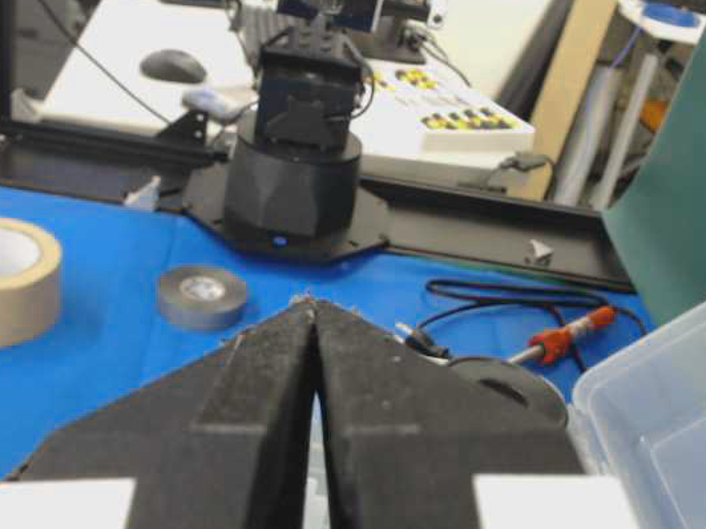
Prompt: I want to know how far the spot at pixel (x=436, y=484) is from the camera. In inches, please.
Response: 3.1 in

Prompt: Could you check which is nearer to the camera, the spot at pixel (x=376, y=489) or the spot at pixel (x=209, y=343)?
Response: the spot at pixel (x=376, y=489)

Prompt: How long would a straight line from the spot at pixel (x=345, y=61) to the spot at pixel (x=610, y=511) be? In inches, please.
Response: 25.2 in

Prompt: Can you tell how far the spot at pixel (x=283, y=172) is from the camera? In inches, please.
Response: 29.2 in

Prompt: The spot at pixel (x=610, y=511) is how far from the camera? In inches, please.
Response: 3.0 in

Prompt: Estimate depth: the spot at pixel (x=4, y=499). In inches, please.
Response: 3.0 in

